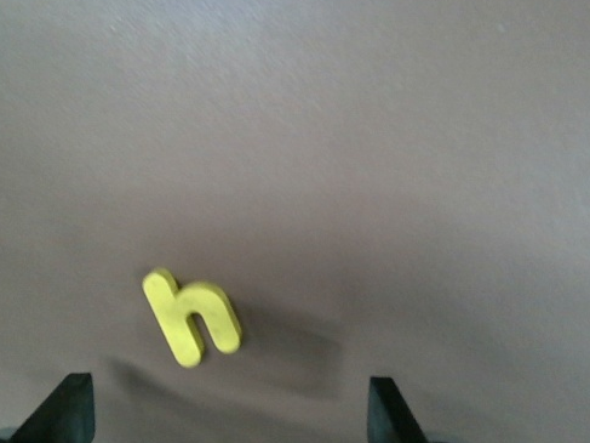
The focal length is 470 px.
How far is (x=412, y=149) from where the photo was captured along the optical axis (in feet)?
0.497

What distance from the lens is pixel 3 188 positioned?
0.152 m

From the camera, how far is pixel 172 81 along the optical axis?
0.147m

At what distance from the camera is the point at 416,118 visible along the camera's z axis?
0.492ft

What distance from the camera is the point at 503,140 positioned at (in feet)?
0.497

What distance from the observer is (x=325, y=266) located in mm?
158

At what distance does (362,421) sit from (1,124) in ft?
0.524

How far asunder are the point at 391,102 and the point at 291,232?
52mm

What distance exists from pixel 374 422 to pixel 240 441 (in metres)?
0.056

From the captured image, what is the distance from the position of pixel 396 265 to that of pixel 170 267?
0.249 ft

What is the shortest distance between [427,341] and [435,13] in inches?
4.16

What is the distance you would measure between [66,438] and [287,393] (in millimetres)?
73

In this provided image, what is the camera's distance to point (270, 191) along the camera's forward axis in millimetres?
153

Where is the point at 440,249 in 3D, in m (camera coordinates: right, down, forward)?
(0.048, 0.009, 0.157)

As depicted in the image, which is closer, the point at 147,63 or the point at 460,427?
the point at 147,63

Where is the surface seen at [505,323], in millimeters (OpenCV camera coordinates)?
(71, 34, 162)

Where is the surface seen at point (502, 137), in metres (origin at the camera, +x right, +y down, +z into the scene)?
(0.065, -0.026, 0.151)

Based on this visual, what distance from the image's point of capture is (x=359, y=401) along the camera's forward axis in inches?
6.54

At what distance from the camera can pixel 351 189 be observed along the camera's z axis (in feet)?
0.504
